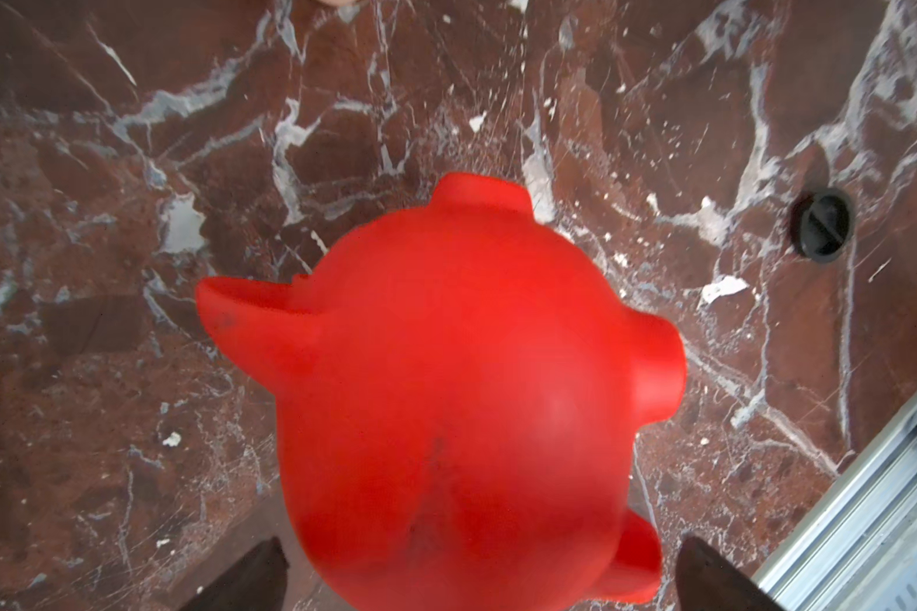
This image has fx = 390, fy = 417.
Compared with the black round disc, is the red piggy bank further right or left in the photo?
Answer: left
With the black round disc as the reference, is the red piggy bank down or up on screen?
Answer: down
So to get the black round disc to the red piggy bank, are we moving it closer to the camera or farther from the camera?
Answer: closer
